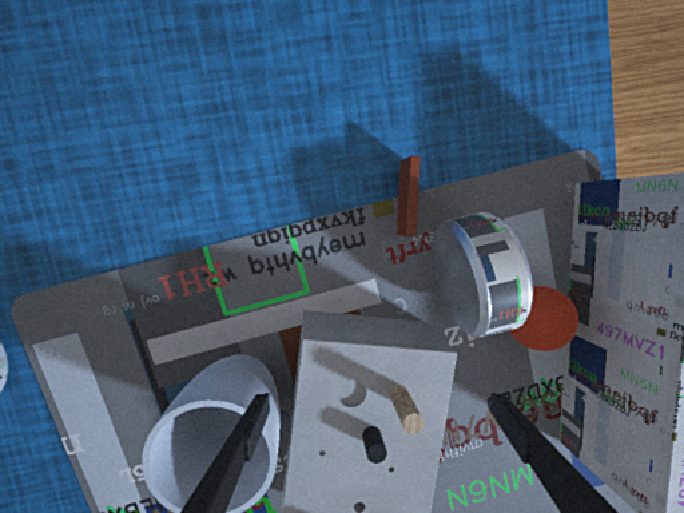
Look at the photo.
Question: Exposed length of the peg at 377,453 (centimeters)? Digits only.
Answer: 2

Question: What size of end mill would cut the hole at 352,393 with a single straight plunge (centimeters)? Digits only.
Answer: 2

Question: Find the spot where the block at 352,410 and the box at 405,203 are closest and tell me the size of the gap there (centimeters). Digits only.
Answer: 7

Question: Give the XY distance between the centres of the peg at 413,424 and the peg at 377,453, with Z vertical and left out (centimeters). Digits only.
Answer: 3

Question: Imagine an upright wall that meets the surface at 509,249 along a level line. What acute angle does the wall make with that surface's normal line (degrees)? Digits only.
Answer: 30

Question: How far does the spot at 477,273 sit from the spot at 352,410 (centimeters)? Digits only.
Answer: 12

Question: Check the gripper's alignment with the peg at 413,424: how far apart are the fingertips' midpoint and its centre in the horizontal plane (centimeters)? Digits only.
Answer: 6

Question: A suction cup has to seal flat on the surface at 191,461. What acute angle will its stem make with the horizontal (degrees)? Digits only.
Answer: 3

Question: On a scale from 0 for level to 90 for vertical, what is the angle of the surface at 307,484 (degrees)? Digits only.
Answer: 0

